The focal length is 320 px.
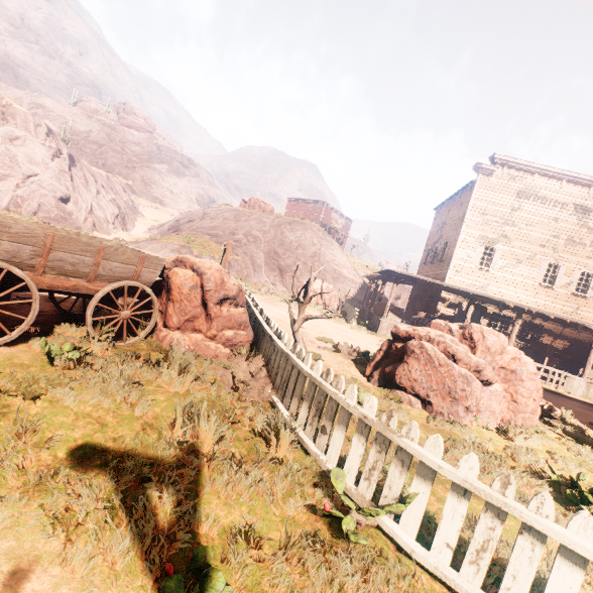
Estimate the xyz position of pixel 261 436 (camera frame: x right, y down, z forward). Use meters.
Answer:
(-0.43, 1.69, 3.95)

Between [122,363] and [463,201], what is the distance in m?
23.7

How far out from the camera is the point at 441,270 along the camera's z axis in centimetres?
2265

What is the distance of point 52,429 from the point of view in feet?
9.89

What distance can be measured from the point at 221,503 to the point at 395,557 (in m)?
1.50

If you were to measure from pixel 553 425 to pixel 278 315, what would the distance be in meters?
10.2

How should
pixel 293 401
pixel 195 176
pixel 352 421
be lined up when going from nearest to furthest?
pixel 293 401 → pixel 352 421 → pixel 195 176

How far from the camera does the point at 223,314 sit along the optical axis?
631 cm

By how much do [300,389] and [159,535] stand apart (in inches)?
97.4

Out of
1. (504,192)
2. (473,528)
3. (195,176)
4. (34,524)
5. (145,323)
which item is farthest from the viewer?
(195,176)

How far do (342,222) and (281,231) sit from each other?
24891 mm

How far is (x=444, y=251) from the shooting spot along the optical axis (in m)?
23.4

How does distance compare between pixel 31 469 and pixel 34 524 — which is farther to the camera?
pixel 31 469

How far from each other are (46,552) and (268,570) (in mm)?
1379

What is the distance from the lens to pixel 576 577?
7.03 feet

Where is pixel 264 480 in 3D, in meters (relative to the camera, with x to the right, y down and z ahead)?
(-0.30, 1.71, 3.03)

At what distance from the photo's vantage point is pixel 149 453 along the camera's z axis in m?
3.01

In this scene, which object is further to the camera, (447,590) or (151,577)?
(447,590)

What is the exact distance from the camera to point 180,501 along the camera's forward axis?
2.60 m

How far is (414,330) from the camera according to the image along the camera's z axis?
8.00m

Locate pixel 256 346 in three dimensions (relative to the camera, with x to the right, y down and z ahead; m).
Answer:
(-0.86, 1.07, 6.96)

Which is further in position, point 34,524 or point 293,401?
point 293,401

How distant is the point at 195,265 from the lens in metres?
6.15
